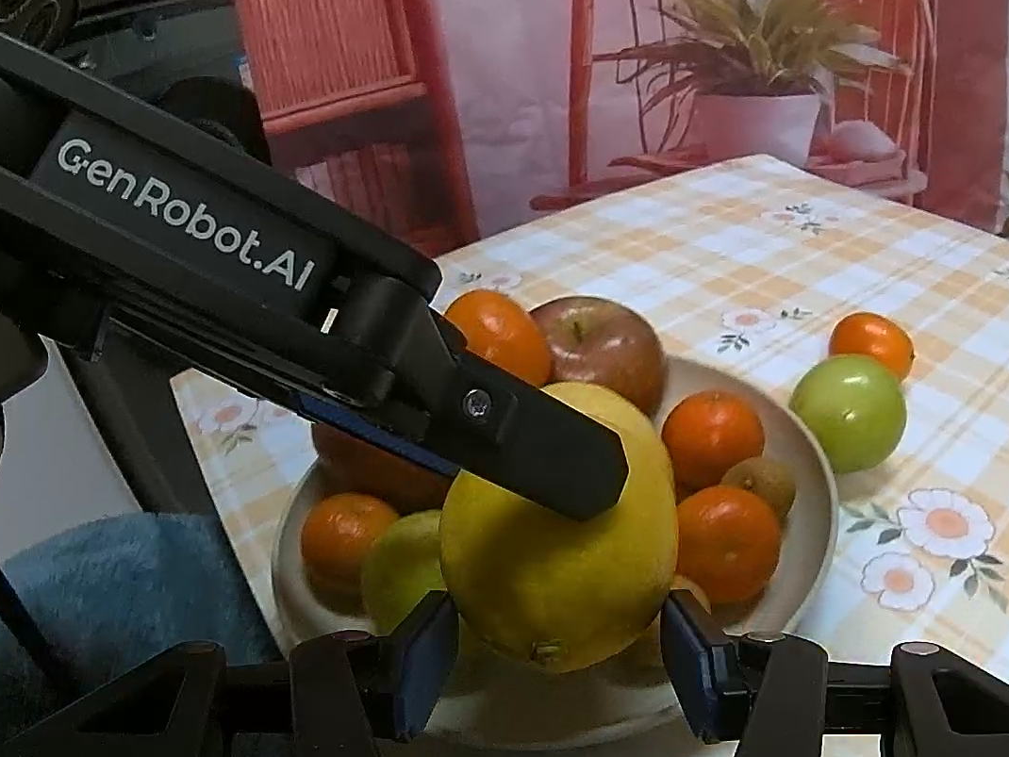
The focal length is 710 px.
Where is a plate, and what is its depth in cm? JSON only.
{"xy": [494, 704], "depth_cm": 19.6}
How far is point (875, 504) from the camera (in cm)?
25.0
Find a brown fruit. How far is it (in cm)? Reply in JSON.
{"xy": [761, 475], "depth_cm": 22.7}
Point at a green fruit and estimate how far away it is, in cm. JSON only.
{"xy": [851, 403], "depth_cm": 24.5}
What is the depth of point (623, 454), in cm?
13.6
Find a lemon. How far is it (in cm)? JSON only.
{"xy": [552, 589], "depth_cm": 13.6}
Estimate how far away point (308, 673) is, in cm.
8.5
